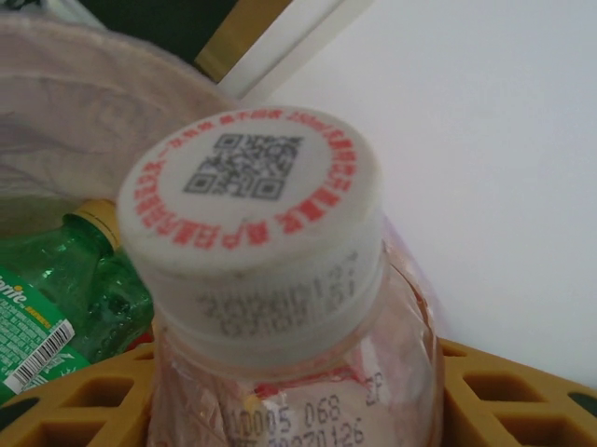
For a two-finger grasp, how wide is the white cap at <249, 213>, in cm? 3.9cm
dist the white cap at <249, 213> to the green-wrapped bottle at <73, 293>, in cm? 16.2cm
